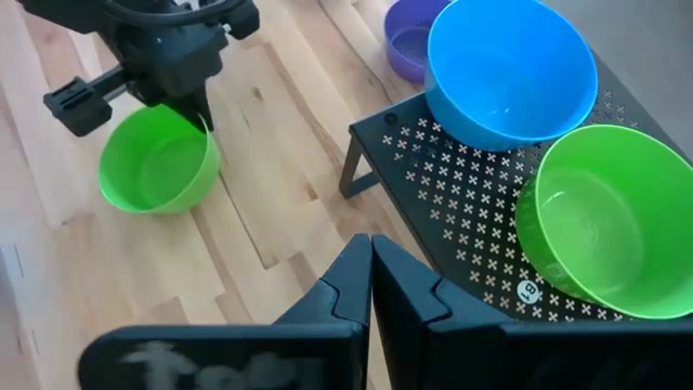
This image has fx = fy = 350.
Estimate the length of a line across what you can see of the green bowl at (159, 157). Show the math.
Actual size ≈ 10.9 cm
Opposite edges: (111, 138), (205, 195)
Size in pixels = √((205 − 111)² + (195 − 138)²) = 110 px
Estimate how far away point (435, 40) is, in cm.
24.7
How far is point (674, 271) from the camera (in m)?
0.222
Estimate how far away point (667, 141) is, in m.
0.281
